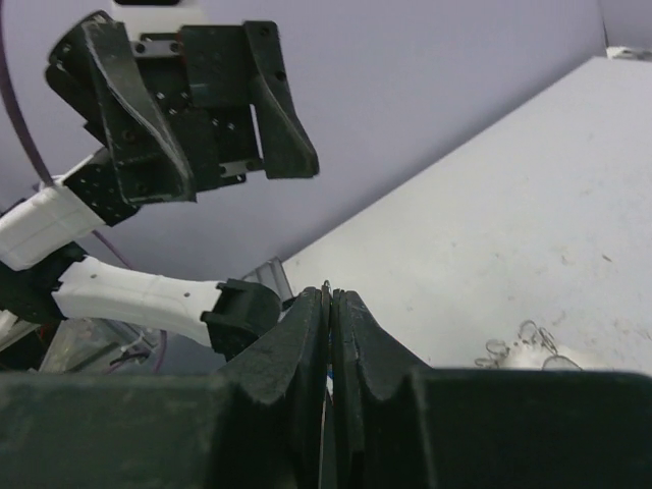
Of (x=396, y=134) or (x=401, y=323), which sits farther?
(x=396, y=134)

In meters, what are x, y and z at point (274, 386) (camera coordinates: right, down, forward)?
(-0.008, 0.023, 0.071)

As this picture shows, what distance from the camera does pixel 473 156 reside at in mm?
763

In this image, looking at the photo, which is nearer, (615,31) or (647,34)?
(647,34)

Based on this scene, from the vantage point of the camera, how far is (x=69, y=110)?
24.04 inches

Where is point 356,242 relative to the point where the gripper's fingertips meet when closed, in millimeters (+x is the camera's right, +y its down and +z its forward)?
(50, -21, 598)

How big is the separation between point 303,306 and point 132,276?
46.5cm

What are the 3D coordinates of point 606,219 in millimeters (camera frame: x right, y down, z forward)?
(335, -30, 513)

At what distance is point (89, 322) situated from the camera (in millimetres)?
1035

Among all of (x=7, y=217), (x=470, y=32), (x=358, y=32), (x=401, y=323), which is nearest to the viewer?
(x=7, y=217)

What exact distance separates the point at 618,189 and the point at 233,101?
0.49 m

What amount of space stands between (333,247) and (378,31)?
0.36 meters

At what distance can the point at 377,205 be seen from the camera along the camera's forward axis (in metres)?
0.80

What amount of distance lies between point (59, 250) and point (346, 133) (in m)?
0.47

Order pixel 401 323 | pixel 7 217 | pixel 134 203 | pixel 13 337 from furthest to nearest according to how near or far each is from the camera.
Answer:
pixel 13 337 > pixel 401 323 > pixel 7 217 > pixel 134 203

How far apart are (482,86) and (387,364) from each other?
820 mm

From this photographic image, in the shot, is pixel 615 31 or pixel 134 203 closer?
pixel 134 203

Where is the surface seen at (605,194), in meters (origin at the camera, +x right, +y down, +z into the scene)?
(0.353, -0.064, 0.543)

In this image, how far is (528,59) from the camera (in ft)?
2.60

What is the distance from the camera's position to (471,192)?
0.69 metres

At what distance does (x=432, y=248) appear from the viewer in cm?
63.6

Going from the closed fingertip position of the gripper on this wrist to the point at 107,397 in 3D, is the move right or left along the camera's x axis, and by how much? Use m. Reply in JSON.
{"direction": "left", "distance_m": 0.018}

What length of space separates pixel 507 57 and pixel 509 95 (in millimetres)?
68

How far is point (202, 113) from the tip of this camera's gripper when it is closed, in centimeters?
18.3

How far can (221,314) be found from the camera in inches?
19.80

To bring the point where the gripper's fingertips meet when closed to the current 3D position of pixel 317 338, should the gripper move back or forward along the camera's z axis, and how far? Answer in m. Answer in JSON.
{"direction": "back", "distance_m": 0.030}

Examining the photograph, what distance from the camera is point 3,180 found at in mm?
634
